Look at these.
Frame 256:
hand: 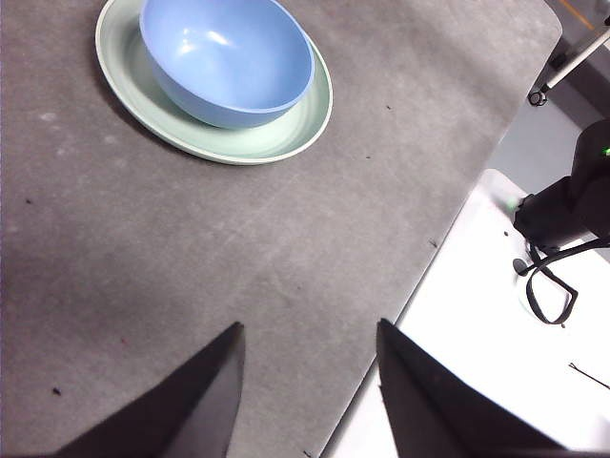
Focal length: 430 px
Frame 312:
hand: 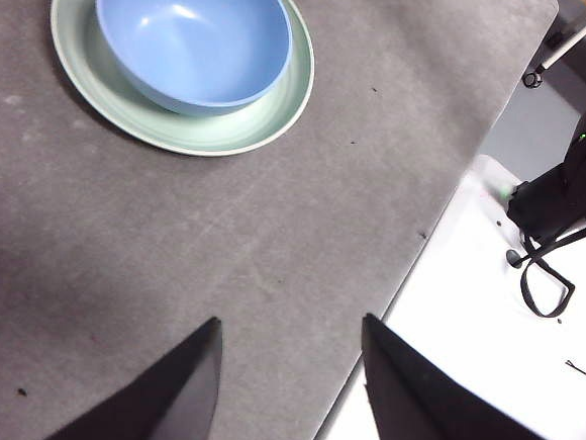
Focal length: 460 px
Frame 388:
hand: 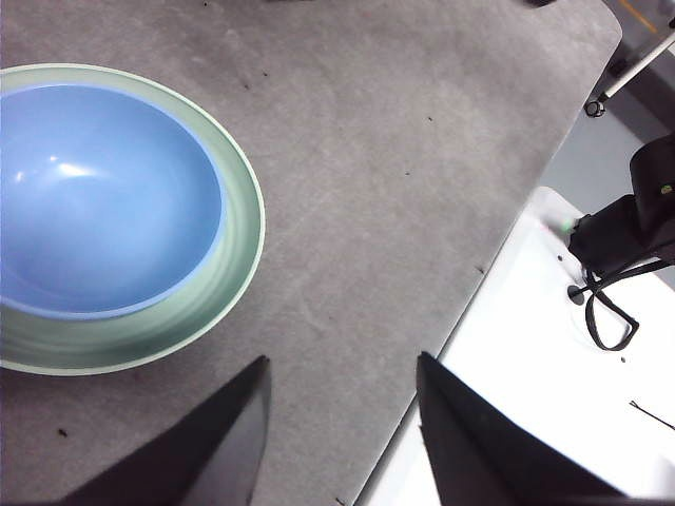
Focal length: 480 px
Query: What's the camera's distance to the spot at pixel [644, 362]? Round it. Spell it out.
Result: eighteen inches
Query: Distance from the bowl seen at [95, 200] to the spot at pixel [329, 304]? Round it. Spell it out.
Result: seven inches
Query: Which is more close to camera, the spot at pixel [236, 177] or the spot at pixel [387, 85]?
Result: the spot at pixel [236, 177]
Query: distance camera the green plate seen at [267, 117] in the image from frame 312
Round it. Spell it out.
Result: fifteen inches
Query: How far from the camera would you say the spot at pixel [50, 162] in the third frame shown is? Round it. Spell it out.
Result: eleven inches
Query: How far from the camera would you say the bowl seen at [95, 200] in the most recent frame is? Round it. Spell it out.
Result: twelve inches
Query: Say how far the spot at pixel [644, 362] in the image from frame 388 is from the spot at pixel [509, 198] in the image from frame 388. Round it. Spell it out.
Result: eight inches
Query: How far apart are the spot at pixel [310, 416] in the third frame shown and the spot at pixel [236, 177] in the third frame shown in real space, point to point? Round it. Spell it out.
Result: six inches
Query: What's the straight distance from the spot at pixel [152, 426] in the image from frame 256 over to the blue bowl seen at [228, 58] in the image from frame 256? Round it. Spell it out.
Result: fifteen inches
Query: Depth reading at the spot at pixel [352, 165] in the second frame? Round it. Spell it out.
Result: sixteen inches
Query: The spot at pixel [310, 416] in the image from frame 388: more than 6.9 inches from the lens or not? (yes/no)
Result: yes
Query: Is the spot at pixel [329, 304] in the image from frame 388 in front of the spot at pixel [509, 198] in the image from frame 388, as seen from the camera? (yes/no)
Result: yes
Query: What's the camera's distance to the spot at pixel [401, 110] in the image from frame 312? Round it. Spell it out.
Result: nineteen inches
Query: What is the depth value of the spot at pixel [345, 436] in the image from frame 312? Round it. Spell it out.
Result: twelve inches
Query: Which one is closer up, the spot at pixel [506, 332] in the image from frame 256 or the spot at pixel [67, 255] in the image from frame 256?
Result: the spot at pixel [67, 255] in the image from frame 256
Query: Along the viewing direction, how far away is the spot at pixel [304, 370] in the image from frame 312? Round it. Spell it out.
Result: thirteen inches
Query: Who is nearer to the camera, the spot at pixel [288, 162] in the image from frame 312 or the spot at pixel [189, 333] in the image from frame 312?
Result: the spot at pixel [189, 333] in the image from frame 312
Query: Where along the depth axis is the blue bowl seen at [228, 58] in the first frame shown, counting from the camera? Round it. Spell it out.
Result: sixteen inches
